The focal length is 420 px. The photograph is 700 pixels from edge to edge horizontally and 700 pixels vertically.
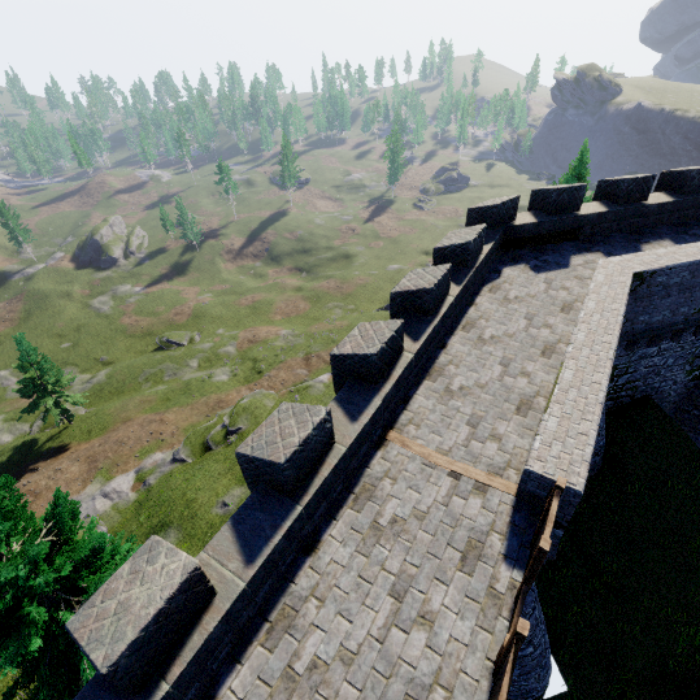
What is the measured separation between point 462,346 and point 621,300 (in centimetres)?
441

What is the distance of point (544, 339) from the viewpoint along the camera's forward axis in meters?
11.4

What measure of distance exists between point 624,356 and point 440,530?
38.7ft

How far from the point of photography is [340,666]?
21.1ft

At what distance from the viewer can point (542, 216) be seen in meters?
15.0

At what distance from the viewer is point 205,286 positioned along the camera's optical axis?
233ft

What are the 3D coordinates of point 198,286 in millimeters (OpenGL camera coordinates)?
(-25435, 10883, -70957)

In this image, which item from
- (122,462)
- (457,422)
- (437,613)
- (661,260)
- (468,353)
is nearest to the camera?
(437,613)

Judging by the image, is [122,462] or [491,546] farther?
[122,462]

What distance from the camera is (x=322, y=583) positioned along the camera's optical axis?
729 centimetres

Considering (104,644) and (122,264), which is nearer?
(104,644)

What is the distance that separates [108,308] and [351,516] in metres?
68.3

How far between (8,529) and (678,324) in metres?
20.9

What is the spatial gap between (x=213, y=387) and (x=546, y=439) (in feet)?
128

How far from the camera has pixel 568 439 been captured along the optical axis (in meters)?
7.76

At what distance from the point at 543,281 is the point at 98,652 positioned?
45.8 ft

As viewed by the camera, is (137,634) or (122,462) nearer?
(137,634)

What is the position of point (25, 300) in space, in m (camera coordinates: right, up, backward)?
(-50.49, 7.90, -67.33)

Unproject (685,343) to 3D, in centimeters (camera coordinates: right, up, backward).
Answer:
(1303, 26, -1548)

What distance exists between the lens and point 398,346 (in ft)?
31.2

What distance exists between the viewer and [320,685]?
630 cm

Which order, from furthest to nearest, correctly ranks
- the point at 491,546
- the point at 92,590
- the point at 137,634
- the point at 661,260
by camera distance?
the point at 92,590 → the point at 661,260 → the point at 491,546 → the point at 137,634

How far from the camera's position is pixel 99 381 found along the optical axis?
49.2m
